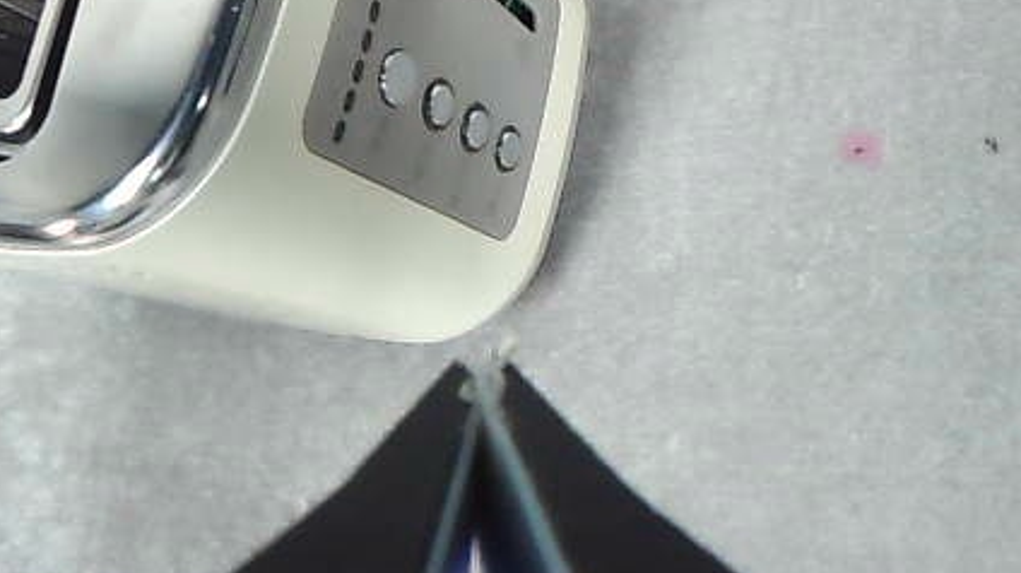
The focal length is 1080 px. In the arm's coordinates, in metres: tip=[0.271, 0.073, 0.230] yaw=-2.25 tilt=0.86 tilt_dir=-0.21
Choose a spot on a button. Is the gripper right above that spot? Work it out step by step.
Button: at (400, 78)
Going straight down, the gripper lands at: (841, 507)
Error right in the picture ~ -0.074 m
Error up in the picture ~ 0.095 m
Picture right, in the arm's axes = (cos(yaw), sin(yaw)) = (cos(-2.25), sin(-2.25)) = (-0.628, -0.778)
Picture up, in the arm's axes = (-sin(yaw), cos(yaw)) = (0.778, -0.628)
Move = error right * picture right + error up * picture up = -0.074 * (-0.628, -0.778) + 0.095 * (0.778, -0.628) = (0.120, -0.002) m
New position = tip + move = (0.271, 0.073) + (0.120, -0.002) = (0.391, 0.071) m
Length of the move = sqrt(0.120**2 + (-0.002)**2) = 0.120 m
Lined up (within 0.02 m)? 0.120 >= 0.02, so no
